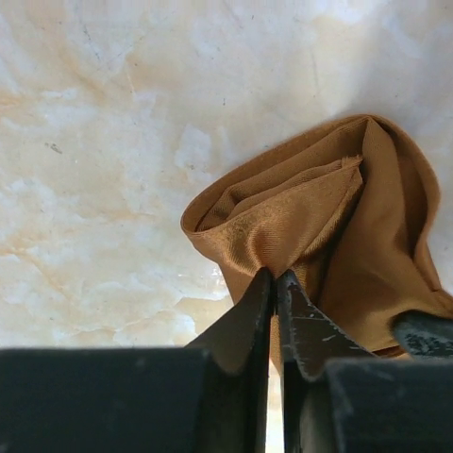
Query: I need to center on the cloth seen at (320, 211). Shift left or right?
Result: For the cloth seen at (320, 211), it's right.
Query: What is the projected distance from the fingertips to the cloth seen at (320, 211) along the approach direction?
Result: 16 mm ahead.
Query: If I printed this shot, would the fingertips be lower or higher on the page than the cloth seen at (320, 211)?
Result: The fingertips are lower in the shot.
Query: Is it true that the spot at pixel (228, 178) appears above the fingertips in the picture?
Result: Yes.
